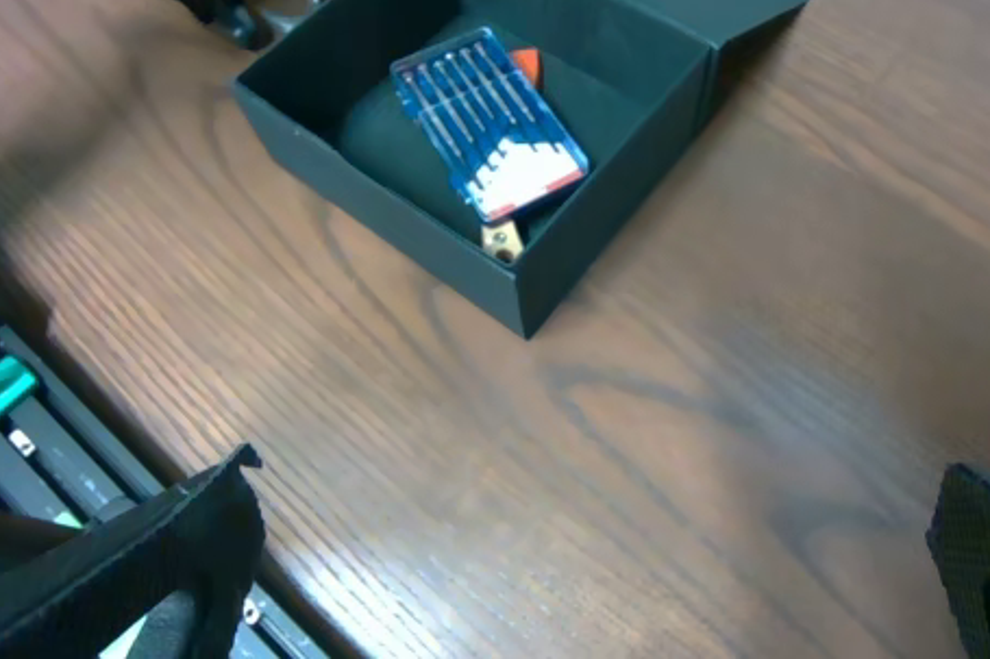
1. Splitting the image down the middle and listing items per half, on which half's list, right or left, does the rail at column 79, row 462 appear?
Left
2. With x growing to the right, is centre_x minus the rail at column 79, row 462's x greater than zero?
Yes
